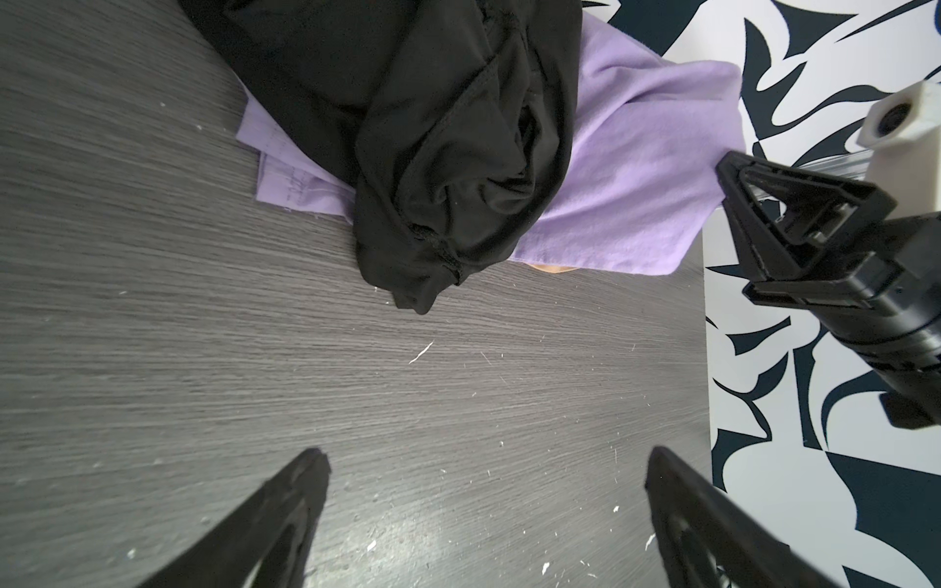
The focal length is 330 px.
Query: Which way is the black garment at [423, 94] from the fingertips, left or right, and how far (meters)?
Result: left: 0.027
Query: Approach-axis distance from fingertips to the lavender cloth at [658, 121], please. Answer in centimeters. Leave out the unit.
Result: 18.2
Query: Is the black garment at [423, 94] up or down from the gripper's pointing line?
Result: up
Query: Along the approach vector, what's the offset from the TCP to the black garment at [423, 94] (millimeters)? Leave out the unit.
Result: 126
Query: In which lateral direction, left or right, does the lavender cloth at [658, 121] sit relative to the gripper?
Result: right
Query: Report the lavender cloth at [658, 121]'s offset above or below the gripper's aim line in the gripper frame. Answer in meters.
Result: up: 0.079
